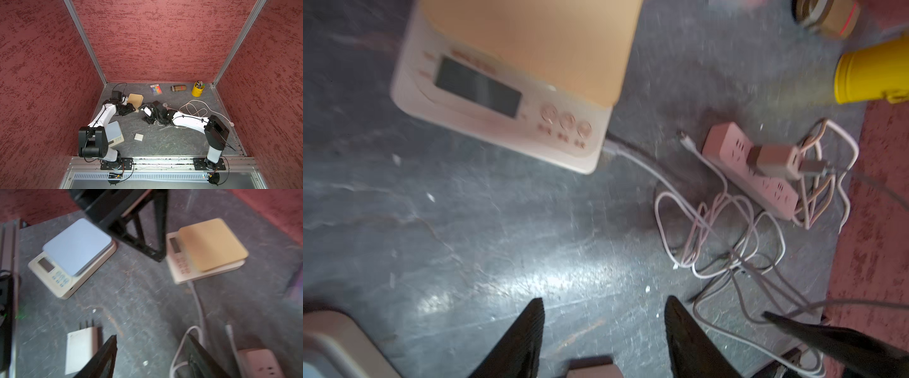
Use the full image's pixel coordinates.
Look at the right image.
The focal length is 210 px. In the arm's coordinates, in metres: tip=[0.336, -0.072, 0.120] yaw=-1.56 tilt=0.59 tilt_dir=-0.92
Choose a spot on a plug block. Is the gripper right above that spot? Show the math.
Plug block: at (774, 156)
Where the gripper would land: (546, 232)
Error right in the image ≈ 0.248 m
Error up in the image ≈ 0.062 m
Image right, in the arm's axes = (cos(yaw), sin(yaw)) = (cos(-1.56), sin(-1.56)) = (0.011, -1.000)
Image up, in the arm's axes = (-sin(yaw), cos(yaw)) = (1.000, 0.011)
Move = error right * image right + error up * image up = 0.248 * (0.011, -1.000) + 0.062 * (1.000, 0.011) = (0.065, -0.247) m
New position = tip + move = (0.336, -0.072) + (0.065, -0.247) = (0.401, -0.319) m
Distance to move = sqrt(0.065^2 + (-0.247)^2) = 0.255 m
Lined up (within 0.02 m)? 0.255 >= 0.02, so no
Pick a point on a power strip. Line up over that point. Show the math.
Power strip: at (768, 187)
Where the gripper would land: (546, 232)
Error right in the image ≈ 0.309 m
Error up in the image ≈ 0.023 m
Image right, in the arm's axes = (cos(yaw), sin(yaw)) = (cos(-1.56), sin(-1.56)) = (0.011, -1.000)
Image up, in the arm's axes = (-sin(yaw), cos(yaw)) = (1.000, 0.011)
Move = error right * image right + error up * image up = 0.309 * (0.011, -1.000) + 0.023 * (1.000, 0.011) = (0.026, -0.309) m
New position = tip + move = (0.336, -0.072) + (0.026, -0.309) = (0.362, -0.381) m
Distance to move = sqrt(0.026^2 + (-0.309)^2) = 0.310 m
Lined up to begin with (within 0.02 m)? 0.310 >= 0.02, so no
